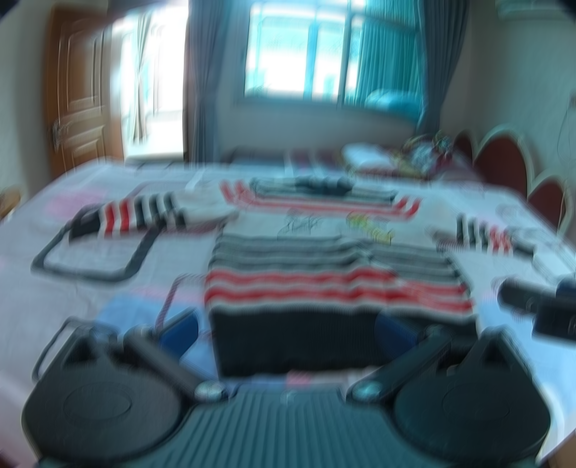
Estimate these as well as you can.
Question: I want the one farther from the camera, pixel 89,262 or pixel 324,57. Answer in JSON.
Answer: {"answer": "pixel 324,57"}

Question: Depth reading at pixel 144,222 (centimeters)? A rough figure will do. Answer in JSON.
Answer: {"answer_cm": 49}

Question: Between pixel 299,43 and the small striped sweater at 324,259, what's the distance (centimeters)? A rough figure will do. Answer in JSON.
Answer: {"answer_cm": 214}

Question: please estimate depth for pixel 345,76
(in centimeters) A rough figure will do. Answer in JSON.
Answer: {"answer_cm": 186}

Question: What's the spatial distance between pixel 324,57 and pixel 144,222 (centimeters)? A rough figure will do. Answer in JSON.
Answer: {"answer_cm": 211}

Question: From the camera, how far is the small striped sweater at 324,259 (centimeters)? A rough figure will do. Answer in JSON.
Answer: {"answer_cm": 44}

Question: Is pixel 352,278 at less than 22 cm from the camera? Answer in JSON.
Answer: {"answer": false}

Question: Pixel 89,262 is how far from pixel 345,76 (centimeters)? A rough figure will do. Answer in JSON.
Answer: {"answer_cm": 223}

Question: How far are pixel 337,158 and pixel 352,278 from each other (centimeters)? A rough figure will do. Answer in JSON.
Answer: {"answer_cm": 181}

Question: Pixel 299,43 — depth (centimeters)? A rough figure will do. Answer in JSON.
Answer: {"answer_cm": 173}

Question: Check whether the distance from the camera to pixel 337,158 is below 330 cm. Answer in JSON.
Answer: {"answer": true}

